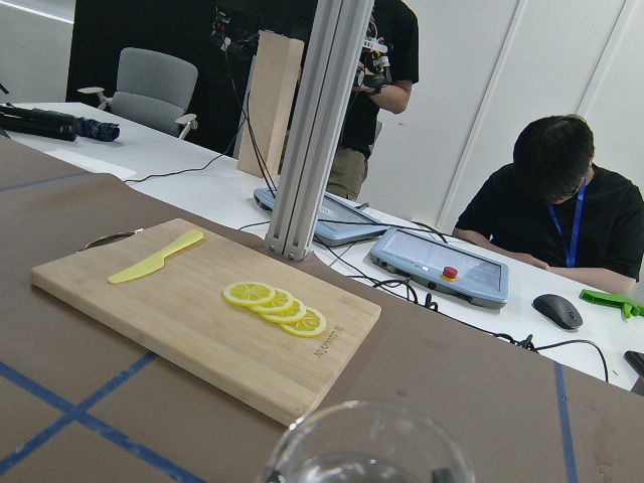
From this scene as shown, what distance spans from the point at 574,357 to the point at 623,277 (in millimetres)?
641

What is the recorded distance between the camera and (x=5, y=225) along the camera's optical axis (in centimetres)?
58.9

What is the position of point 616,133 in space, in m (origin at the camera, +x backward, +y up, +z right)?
(-2.149, 0.494, 1.358)

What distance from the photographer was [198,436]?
1.221 feet

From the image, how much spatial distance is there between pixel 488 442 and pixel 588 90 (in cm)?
218.1

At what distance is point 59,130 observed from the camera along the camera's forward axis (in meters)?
1.233

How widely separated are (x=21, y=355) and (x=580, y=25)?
7.987 feet

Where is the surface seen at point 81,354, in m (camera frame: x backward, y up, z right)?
(-0.419, -0.104, -0.218)

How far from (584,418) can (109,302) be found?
52.8 cm

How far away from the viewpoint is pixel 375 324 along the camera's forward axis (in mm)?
588

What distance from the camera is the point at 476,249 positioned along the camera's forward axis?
1254mm

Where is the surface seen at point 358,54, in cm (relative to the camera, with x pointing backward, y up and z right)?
(-58.2, 23.2, 4.4)

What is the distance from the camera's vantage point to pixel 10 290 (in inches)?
18.76

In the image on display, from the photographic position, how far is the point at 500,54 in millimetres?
2214

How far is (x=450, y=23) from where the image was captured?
225.5cm

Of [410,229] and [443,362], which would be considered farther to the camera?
[410,229]

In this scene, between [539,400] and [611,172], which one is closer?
[539,400]

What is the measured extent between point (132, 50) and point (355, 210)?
1999mm

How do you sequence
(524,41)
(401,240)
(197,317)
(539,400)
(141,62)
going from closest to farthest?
(197,317), (539,400), (401,240), (524,41), (141,62)

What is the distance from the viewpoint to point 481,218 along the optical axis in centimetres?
157.4

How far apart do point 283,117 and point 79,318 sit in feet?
3.308

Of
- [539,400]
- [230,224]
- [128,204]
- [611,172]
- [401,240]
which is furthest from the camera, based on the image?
[611,172]

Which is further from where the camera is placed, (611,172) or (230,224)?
(611,172)
